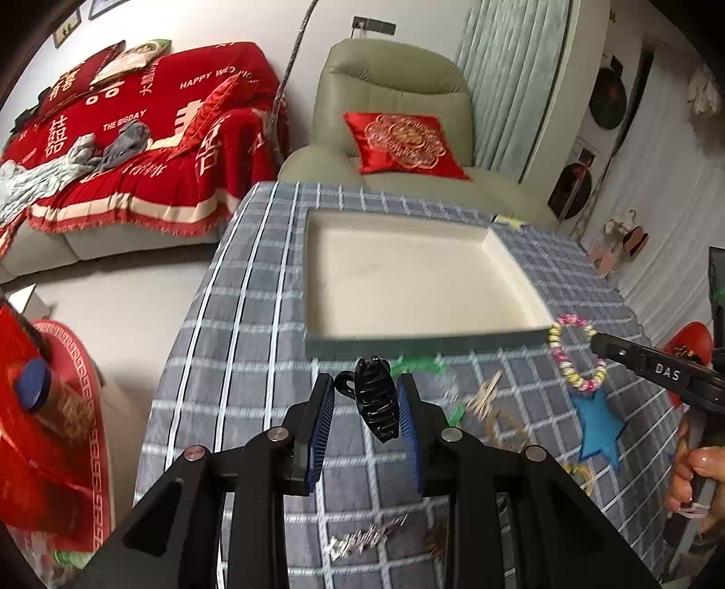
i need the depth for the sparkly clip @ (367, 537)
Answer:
I'd say 15.0cm.
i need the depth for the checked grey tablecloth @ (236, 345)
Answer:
I'd say 24.2cm.
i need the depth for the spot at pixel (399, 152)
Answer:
I'd say 86.4cm.
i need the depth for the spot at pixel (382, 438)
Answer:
I'd say 11.7cm.
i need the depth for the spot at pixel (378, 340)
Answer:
I'd say 23.2cm.
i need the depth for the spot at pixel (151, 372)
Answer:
I'd say 72.0cm.
